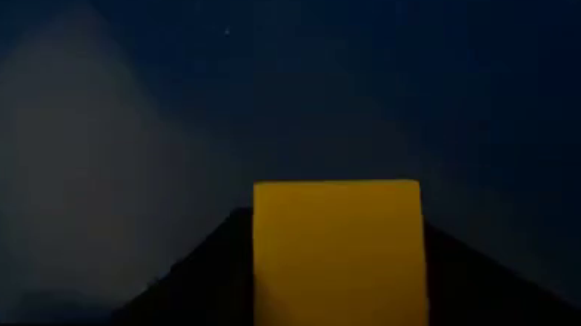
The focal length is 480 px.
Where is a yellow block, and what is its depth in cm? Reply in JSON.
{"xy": [341, 304], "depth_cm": 8.6}
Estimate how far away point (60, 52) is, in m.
0.119
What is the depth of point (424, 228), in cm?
9.6
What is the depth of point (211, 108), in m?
0.114
